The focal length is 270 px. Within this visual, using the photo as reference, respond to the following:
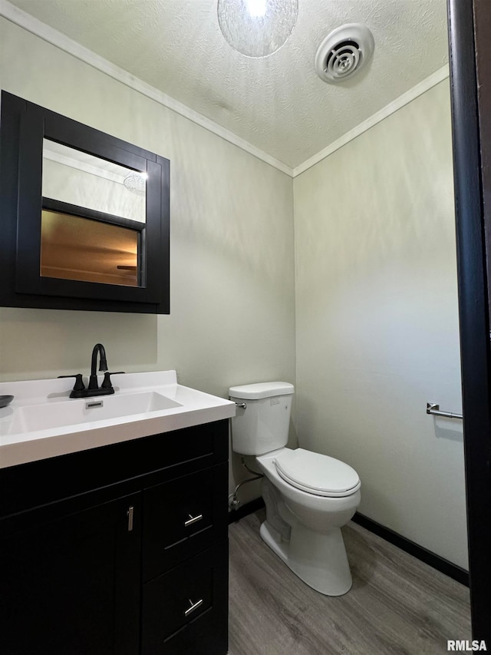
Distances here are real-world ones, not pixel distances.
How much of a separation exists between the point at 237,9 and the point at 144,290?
1.12m

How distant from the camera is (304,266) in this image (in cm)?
205

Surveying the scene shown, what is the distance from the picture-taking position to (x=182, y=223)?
59.8 inches

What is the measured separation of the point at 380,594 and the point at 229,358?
1.31 meters

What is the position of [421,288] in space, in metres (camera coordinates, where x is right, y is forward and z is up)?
(0.92, 1.42, 0.21)

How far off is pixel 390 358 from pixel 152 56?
1.95 metres

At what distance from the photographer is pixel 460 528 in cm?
126

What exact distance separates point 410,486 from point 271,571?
84 cm

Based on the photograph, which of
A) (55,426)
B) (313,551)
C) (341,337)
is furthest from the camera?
(341,337)

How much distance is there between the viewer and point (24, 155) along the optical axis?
39.2 inches

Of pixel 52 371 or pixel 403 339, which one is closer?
pixel 52 371

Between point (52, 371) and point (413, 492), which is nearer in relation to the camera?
point (52, 371)

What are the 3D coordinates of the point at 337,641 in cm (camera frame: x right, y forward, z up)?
(35, 102, -118)

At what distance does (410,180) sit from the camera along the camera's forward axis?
147 centimetres

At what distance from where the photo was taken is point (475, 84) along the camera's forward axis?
31cm

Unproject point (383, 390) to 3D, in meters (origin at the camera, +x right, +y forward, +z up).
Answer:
(0.80, 1.56, -0.36)

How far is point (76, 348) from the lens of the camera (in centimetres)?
119

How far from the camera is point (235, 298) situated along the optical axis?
5.72 ft

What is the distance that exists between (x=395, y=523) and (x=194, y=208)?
2093 mm

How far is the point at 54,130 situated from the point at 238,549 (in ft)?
7.00

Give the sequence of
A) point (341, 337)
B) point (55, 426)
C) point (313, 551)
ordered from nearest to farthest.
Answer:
point (55, 426), point (313, 551), point (341, 337)

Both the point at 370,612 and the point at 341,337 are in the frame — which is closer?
the point at 370,612

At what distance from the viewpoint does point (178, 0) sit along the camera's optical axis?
1082 millimetres
